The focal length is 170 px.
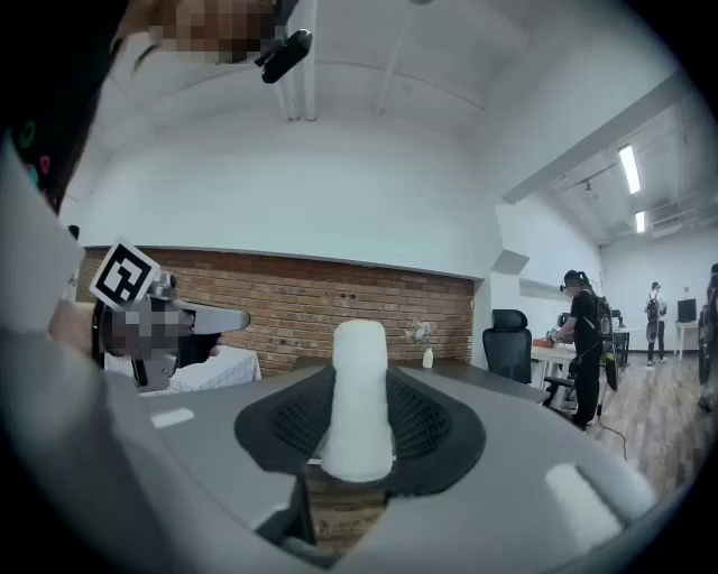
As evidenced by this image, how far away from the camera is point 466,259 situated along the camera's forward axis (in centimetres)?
110.5

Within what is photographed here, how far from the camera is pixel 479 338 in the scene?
115.2 cm

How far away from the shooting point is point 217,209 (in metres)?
0.88

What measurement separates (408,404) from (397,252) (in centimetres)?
100.2

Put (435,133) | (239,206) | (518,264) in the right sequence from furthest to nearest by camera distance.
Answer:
(435,133)
(518,264)
(239,206)

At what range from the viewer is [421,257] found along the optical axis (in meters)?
1.05

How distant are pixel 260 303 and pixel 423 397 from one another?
1.15 m

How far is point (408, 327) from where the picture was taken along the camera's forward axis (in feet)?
3.69

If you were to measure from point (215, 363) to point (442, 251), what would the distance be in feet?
4.98

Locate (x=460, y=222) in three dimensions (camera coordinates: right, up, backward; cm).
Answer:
(74.2, 46.3, -113.2)

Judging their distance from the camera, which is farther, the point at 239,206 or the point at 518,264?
the point at 518,264

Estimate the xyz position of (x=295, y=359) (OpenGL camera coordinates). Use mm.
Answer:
(-425, -483, -986)

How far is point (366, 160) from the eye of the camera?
106.8cm

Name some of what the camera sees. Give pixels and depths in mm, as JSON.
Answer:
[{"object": "white cylinder", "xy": [359, 387], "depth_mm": 98}]

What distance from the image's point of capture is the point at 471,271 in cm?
110.2

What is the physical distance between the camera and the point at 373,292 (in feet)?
3.66

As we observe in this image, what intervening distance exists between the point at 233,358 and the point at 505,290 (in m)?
1.90

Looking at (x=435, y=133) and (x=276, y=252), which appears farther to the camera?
(x=435, y=133)
